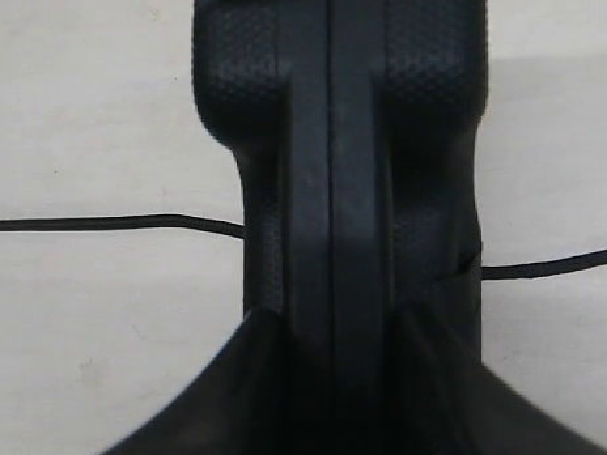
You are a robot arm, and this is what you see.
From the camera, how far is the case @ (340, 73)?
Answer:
around 10.6 centimeters
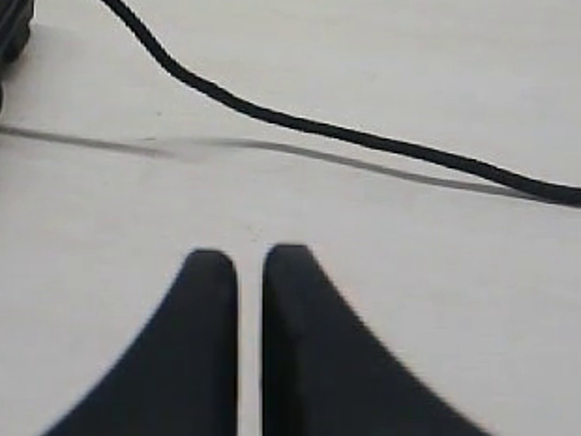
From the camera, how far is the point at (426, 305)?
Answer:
around 38.8 centimeters
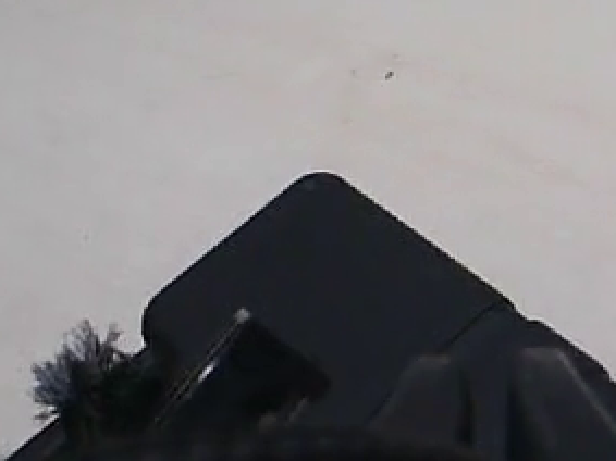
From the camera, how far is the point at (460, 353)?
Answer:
around 29.7 centimeters
